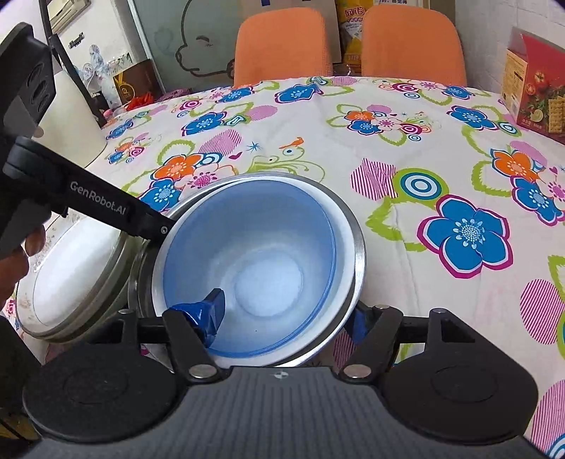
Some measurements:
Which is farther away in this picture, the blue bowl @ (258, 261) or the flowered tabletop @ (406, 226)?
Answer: The flowered tabletop
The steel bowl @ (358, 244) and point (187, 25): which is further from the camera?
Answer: Point (187, 25)
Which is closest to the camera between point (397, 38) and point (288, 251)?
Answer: Point (288, 251)
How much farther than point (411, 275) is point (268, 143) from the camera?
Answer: 14.3 cm
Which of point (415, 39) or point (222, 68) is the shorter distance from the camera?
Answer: Point (415, 39)
